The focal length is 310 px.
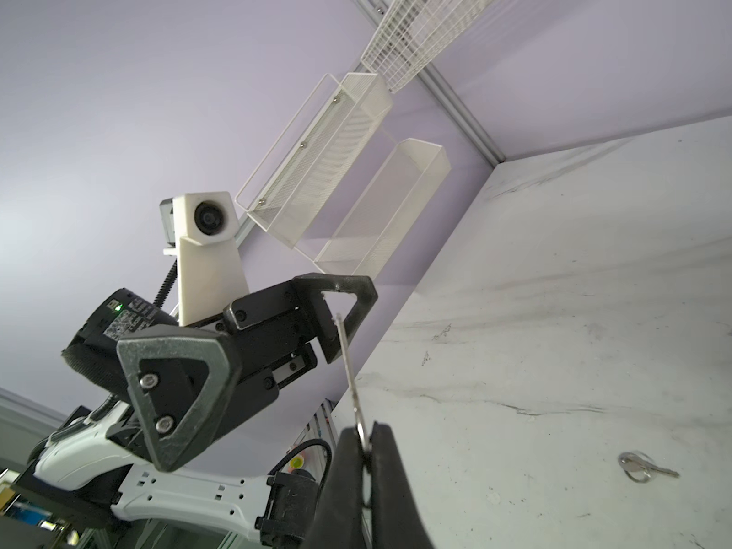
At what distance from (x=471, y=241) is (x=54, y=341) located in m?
0.84

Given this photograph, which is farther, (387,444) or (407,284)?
(407,284)

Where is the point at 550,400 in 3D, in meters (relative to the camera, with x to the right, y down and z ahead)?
(0.217, 0.139, 0.369)

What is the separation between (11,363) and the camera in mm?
565

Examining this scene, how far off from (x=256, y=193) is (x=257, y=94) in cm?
18.1

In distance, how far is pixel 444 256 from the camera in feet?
2.38

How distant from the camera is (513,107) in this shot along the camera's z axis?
645 millimetres

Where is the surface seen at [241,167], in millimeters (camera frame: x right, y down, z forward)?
(-253, -204, 618)

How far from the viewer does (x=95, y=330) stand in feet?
0.71

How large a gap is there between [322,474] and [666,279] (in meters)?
0.62

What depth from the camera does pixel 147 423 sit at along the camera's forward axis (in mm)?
148

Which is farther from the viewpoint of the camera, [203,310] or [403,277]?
[403,277]

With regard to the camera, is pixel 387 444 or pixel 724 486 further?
pixel 724 486

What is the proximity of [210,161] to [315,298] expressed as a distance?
1.679 feet

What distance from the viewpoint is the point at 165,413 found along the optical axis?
15.0cm

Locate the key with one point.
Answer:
(347, 375)

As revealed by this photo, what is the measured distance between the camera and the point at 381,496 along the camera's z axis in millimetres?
67

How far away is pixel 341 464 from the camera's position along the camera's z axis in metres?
0.08
